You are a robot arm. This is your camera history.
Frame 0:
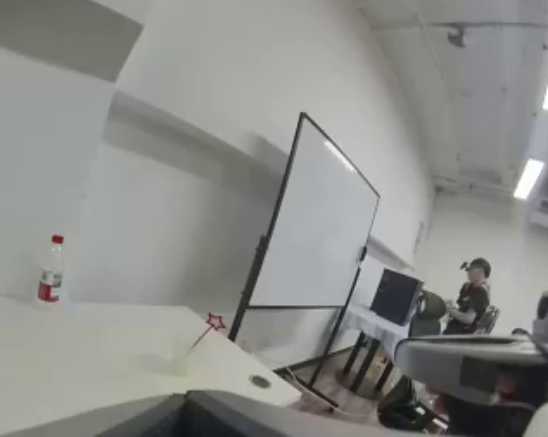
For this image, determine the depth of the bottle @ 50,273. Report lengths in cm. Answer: 49.6
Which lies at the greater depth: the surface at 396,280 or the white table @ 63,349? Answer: surface at 396,280
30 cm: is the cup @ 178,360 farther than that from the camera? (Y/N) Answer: Y
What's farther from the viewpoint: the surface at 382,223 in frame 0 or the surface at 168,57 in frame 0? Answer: surface at 382,223 in frame 0
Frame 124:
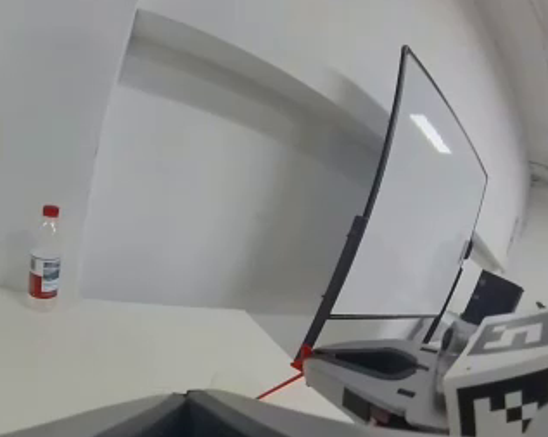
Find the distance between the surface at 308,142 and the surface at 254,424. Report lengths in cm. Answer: 100.4
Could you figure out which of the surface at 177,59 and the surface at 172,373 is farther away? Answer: surface at 177,59
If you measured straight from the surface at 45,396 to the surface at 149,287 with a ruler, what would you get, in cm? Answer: 54.4
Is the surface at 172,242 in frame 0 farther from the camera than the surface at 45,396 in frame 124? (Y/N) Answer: Y
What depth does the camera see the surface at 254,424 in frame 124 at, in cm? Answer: 6.3
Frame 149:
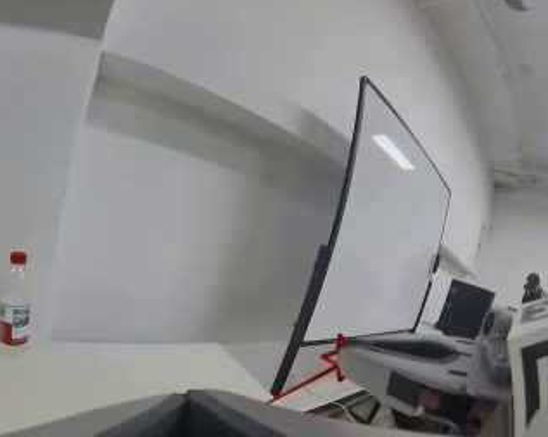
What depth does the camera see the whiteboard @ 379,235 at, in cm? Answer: 98.9
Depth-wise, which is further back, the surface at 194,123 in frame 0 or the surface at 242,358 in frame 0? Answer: surface at 194,123 in frame 0
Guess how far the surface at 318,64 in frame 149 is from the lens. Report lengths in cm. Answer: 96.6
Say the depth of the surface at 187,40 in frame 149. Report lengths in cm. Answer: 61.5
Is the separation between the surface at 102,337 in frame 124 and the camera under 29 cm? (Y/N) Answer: N
